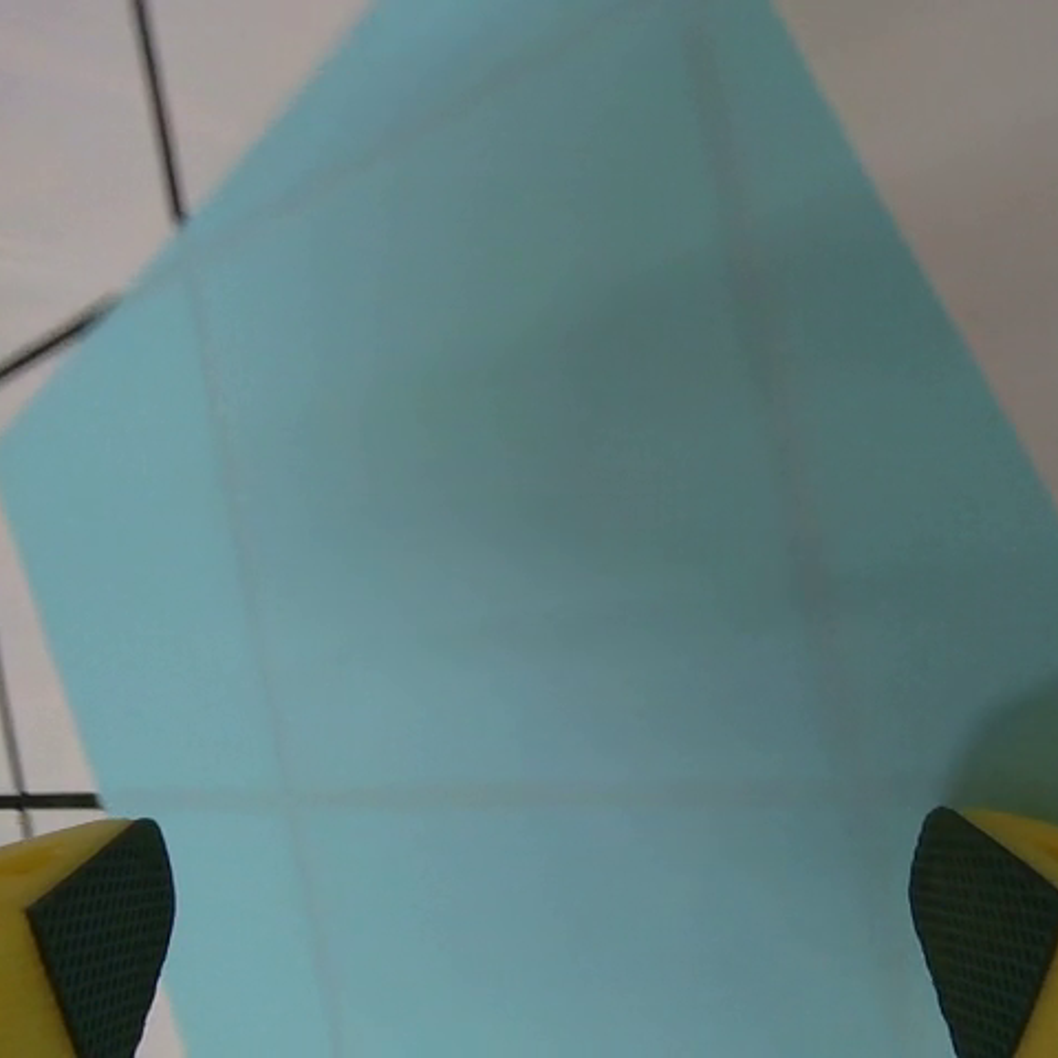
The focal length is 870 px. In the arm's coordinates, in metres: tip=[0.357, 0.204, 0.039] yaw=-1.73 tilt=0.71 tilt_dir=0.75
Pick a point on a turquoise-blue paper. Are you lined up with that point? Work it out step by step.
Turquoise-blue paper: pixel (545, 541)
Spot straight below the gripper: (656, 786)
Offset right in the image: about -0.015 m
Offset up in the image: about 0.032 m
Image right, in the arm's axes = (cos(yaw), sin(yaw)) = (cos(-1.73), sin(-1.73)) = (-0.159, -0.987)
Image up, in the arm's axes = (-sin(yaw), cos(yaw)) = (0.987, -0.159)
Move = offset right * image right + offset up * image up = -0.015 * (-0.159, -0.987) + 0.032 * (0.987, -0.159) = (0.034, 0.010) m
Target = tip + move = (0.357, 0.204) + (0.034, 0.010) = (0.391, 0.214) m
Distance to move = sqrt(0.034^2 + 0.010^2) = 0.035 m
Lined up (within 0.02 m)? 0.035 >= 0.02, so no
